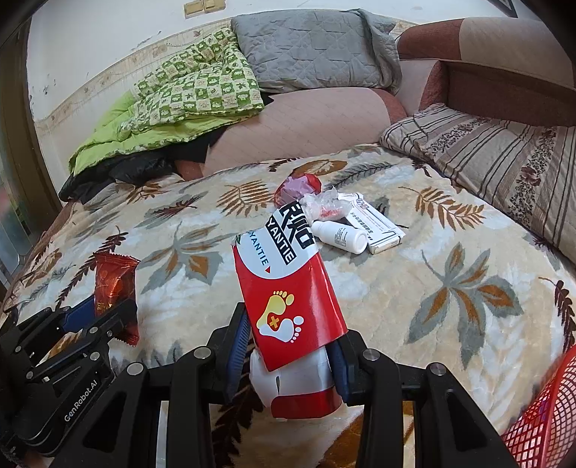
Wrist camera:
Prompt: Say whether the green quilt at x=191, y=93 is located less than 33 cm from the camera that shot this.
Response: Nope.

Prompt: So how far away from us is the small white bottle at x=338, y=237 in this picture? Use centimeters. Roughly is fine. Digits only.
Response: 27

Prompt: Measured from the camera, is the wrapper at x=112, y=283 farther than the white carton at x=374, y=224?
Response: Nope.

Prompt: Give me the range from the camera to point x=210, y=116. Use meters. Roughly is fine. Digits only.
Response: 0.58

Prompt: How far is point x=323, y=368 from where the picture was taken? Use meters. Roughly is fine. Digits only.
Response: 0.08

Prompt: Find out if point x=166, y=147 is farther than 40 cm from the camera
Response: Yep.

